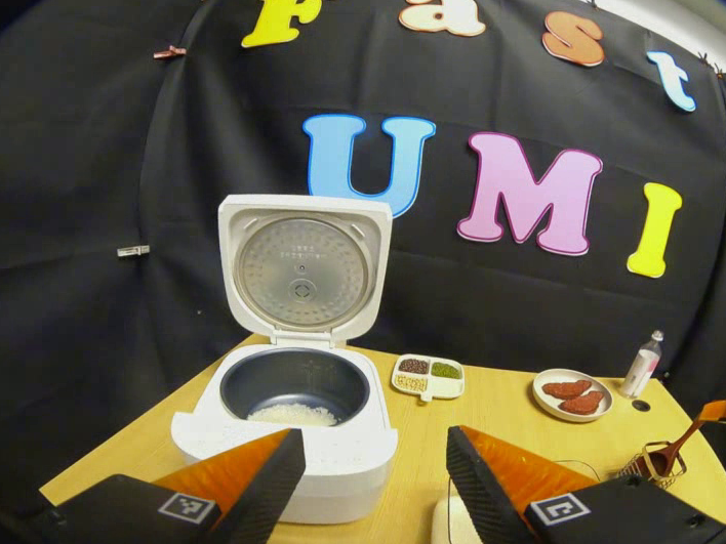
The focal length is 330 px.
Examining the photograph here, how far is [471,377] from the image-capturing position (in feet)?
2.28

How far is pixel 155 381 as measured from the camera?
877 mm

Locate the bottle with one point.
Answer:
[642,364]

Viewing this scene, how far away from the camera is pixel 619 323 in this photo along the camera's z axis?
717mm

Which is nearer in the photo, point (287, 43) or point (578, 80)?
point (578, 80)

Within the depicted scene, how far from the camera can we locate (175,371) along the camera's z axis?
902mm

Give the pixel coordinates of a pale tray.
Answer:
(447,538)

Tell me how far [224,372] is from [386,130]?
685 millimetres

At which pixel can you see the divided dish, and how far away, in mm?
(428, 377), 660 mm

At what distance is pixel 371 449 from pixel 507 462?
0.637 ft

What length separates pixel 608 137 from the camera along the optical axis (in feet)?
1.97

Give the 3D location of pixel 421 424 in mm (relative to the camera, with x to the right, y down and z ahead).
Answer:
(106, 313, 527)

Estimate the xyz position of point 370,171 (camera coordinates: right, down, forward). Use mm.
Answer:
(18, -280, 770)

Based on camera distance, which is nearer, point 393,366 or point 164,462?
point 164,462

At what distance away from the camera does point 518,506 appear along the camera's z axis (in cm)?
6.7

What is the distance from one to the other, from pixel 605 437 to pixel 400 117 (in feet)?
3.07

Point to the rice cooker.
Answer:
[288, 420]

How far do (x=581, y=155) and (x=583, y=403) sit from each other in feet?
2.20

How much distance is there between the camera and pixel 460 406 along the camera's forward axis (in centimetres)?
58.1

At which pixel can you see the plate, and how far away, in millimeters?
[550,407], 535 millimeters

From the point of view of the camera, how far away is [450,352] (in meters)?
0.84

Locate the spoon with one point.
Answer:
(669, 456)

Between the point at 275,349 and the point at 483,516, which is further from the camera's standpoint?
the point at 275,349
